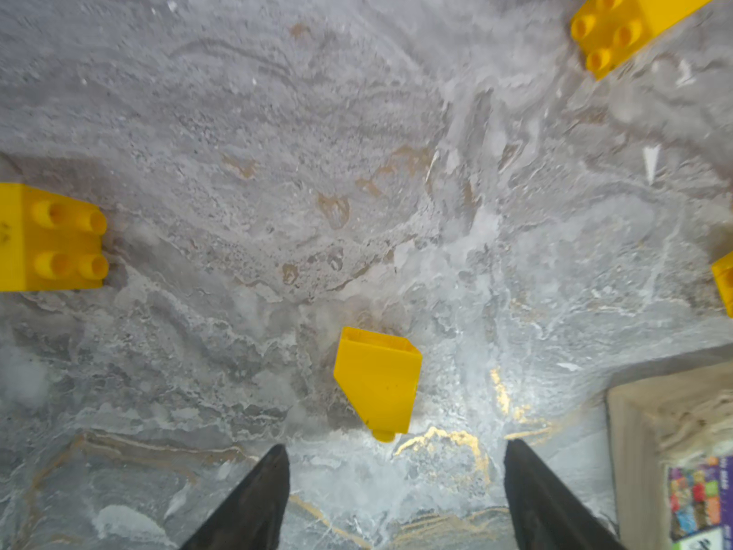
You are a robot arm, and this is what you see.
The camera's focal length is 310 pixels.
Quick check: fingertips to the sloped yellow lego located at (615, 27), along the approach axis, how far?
10.9 centimetres

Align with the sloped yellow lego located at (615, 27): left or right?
right

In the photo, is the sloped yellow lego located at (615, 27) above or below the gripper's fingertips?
above

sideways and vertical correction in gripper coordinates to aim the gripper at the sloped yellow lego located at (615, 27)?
10.0 centimetres to the right and 12.2 centimetres up

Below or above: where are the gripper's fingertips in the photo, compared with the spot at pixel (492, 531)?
above

